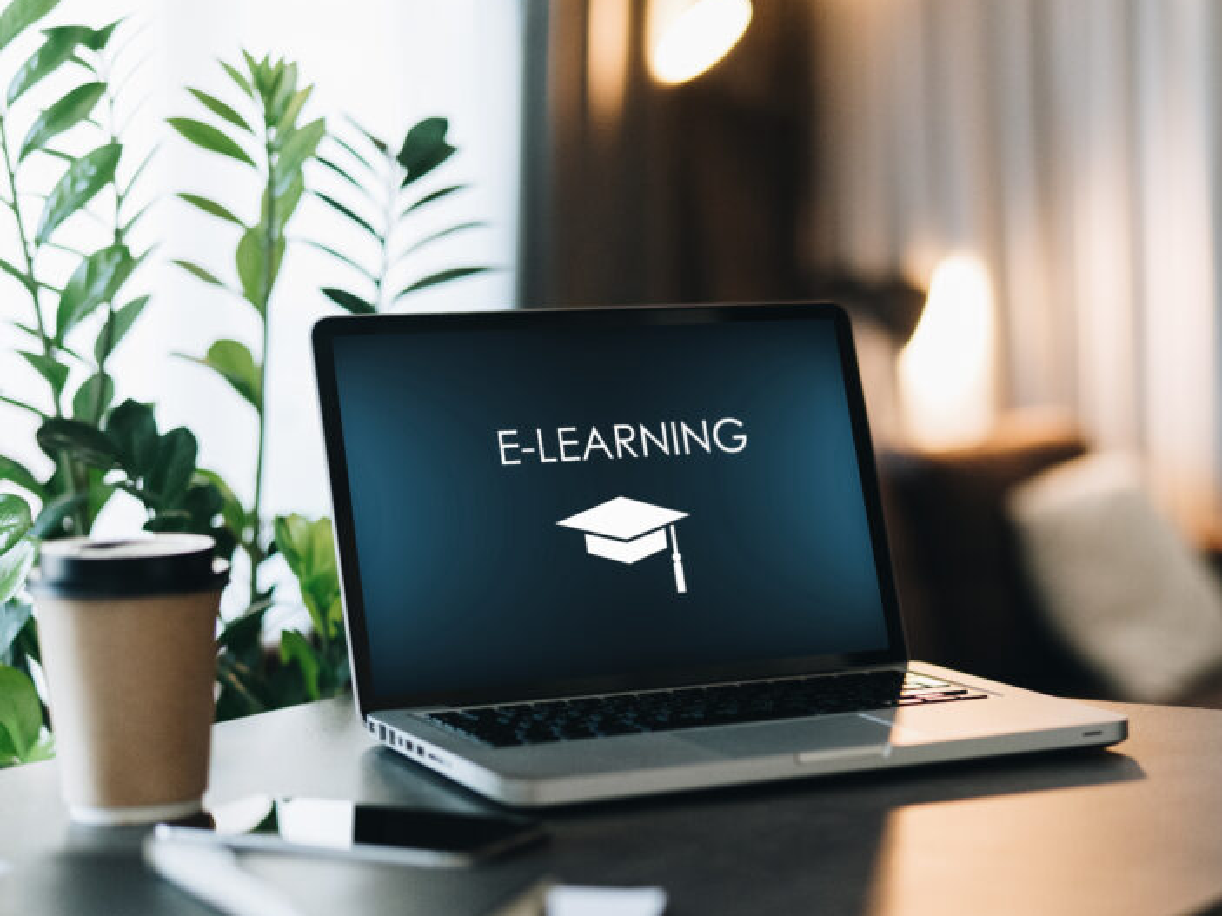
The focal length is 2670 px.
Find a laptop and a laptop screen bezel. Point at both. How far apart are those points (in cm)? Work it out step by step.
Laptop: at (633, 555), depth ≈ 144.5 cm
Laptop screen bezel: at (626, 678), depth ≈ 142.9 cm
Offset across the image ≈ 6.6 cm
Depth offset = 144.5 − 142.9 = 1.6 cm
Distance = √(offset across the image² + depth offset²) = √(6.6² + 1.6²) = 6.8 cm
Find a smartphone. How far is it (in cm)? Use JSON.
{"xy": [364, 831], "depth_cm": 111.6}
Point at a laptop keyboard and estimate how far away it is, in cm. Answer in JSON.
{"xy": [696, 710], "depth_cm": 135.0}
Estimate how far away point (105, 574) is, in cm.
118.0
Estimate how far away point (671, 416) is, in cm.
147.4
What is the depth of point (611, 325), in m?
1.478
